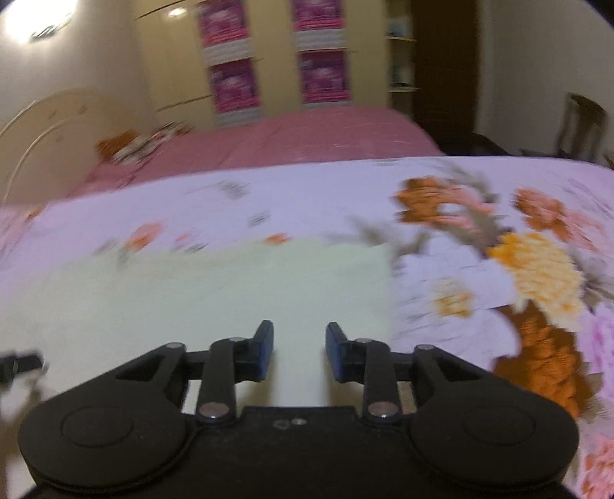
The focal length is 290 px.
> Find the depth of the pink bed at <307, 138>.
about 1.30 meters
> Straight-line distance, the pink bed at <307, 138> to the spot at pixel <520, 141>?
about 2.30 meters
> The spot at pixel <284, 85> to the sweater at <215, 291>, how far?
about 2.38 meters
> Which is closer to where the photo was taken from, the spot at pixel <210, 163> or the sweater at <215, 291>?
the sweater at <215, 291>
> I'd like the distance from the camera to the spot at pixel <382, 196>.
about 0.32 meters
